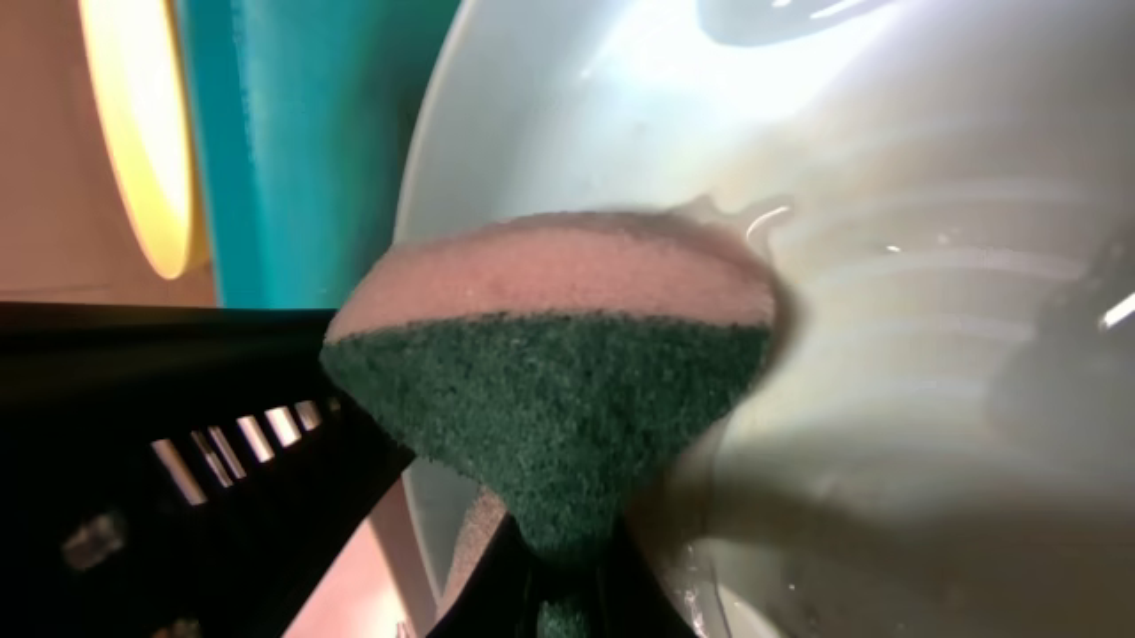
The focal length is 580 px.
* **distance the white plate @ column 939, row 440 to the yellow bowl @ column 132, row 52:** 404 mm
